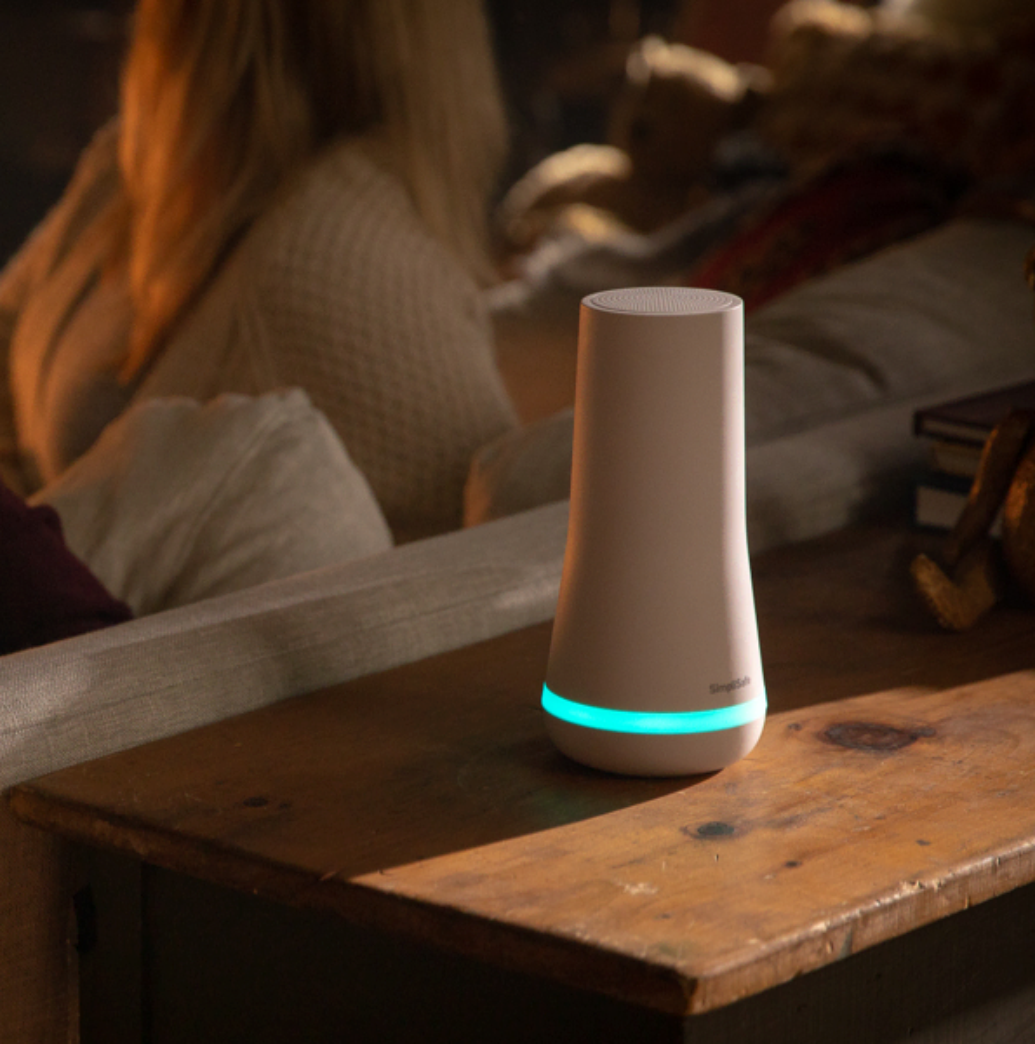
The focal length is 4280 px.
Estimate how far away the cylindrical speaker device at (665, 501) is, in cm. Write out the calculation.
Edge pixels: (653, 286), (653, 775)
Actual size ~ 20.9 cm
Size in the image = 775 - 286 = 489 px
Distance from the camera = focal length * actual size / size in the image = 4280 * 20.9 / 489 = 182.9 cm
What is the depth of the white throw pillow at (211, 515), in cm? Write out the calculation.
Edge pixels: (65, 538), (351, 459)
Actual size ~ 15.3 cm
Size in the image = sqrt((351 - 65)**2 + (538 - 459)**2) = 297 px
Distance from the camera = focal length * actual size / size in the image = 4280 * 15.3 / 297 = 220.5 cm
